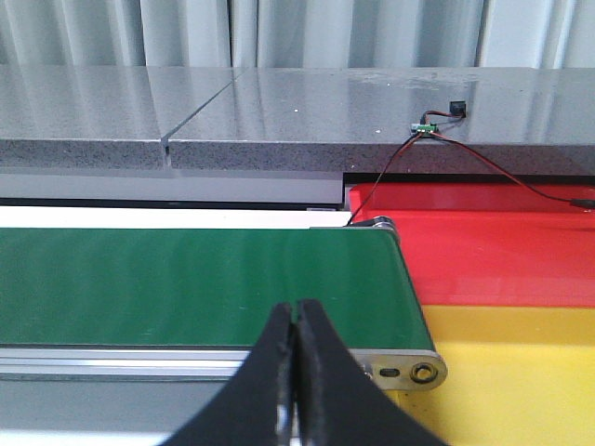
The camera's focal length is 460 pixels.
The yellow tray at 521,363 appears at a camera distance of 34.8 centimeters.
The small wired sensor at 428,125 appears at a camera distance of 56.3 centimeters.
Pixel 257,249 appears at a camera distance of 37.3 centimeters.
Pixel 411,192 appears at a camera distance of 57.6 centimeters.
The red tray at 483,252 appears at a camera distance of 49.4 centimeters.
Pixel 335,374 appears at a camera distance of 8.0 centimeters.
